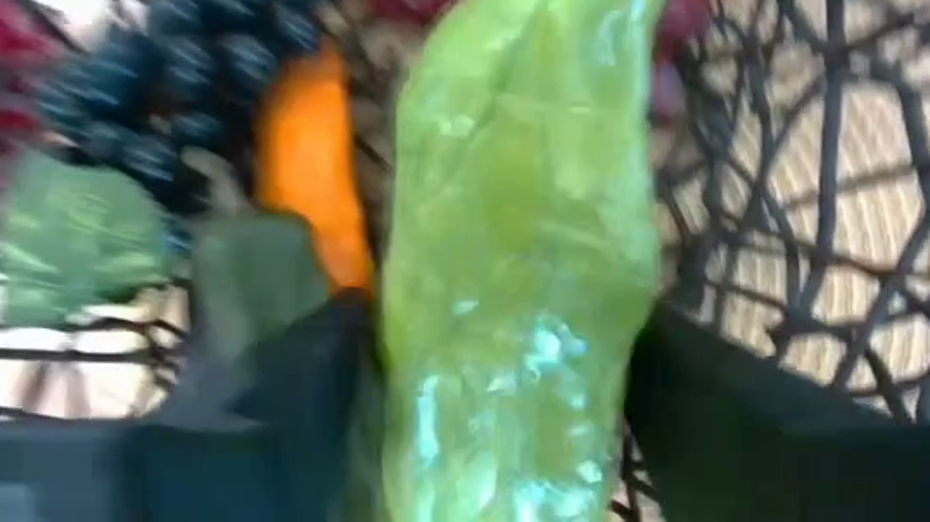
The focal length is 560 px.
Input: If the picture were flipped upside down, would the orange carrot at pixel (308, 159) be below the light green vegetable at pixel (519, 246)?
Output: Yes.
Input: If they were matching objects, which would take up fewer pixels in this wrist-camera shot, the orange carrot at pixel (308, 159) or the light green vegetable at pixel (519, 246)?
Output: The orange carrot.
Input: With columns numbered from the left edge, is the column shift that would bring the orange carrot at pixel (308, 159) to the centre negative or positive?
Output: Positive.
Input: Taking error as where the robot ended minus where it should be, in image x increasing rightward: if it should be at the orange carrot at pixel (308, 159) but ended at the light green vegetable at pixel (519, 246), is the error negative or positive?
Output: Positive.
